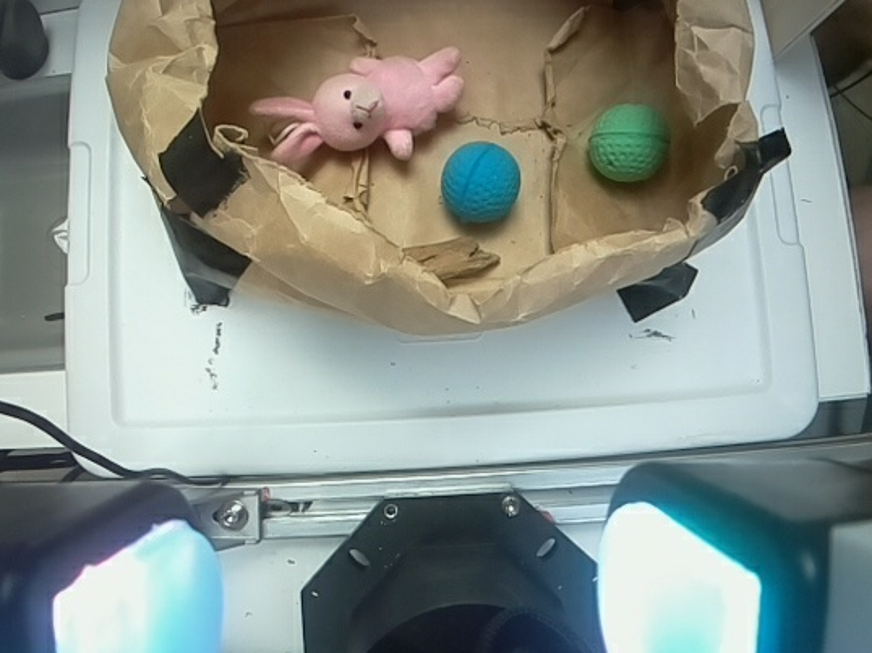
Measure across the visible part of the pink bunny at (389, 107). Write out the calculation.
Actual span ≈ 8.8 cm
Edges: (287, 119), (458, 100)
Span in the image = sqrt((458 - 287)^2 + (119 - 100)^2) = 172 px
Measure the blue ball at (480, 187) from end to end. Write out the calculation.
Actual span ≈ 4.0 cm
Edges: (480, 141), (480, 222)
Span in the image = 222 - 141 = 81 px
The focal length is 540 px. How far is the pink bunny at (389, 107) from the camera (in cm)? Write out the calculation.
Depth = focal length * actual span / span in the image = 540 * 8.8 / 172 = 27.6 cm
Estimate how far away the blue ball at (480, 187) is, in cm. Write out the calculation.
Depth = focal length * actual span / span in the image = 540 * 4.0 / 81 = 26.7 cm
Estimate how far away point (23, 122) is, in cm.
31.0
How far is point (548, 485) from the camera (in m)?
0.28
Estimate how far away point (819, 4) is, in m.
0.25
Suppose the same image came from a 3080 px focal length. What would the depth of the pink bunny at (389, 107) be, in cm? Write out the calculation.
Depth = focal length * actual span / span in the image = 3080 * 8.8 / 172 = 157.6 cm
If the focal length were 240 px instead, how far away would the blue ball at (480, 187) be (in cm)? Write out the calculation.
Depth = focal length * actual span / span in the image = 240 * 4.0 / 81 = 11.9 cm
